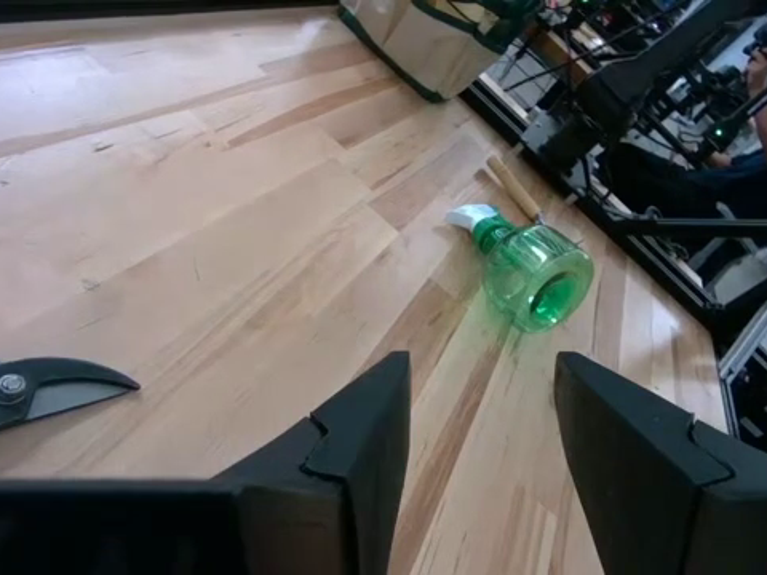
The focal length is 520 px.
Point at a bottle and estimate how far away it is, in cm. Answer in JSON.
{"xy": [537, 278], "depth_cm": 42.3}
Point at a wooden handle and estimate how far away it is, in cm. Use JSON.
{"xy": [499, 168], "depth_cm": 65.6}
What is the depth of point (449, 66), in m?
0.66
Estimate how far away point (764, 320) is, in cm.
75.0
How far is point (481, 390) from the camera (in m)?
0.40
